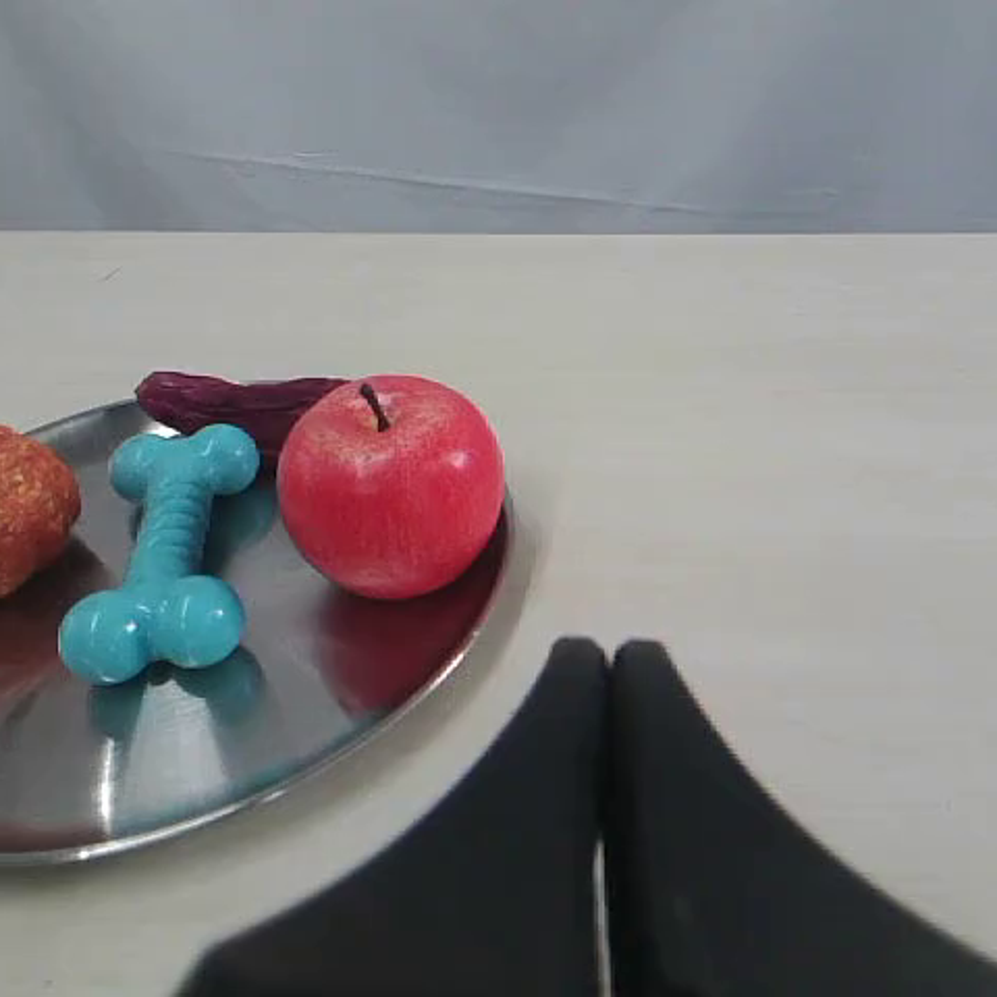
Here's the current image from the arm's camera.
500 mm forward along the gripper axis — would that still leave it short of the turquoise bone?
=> No.
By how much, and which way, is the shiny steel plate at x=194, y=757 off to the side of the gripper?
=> Left: 125 mm.
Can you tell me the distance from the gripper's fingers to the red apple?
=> About 241 mm.
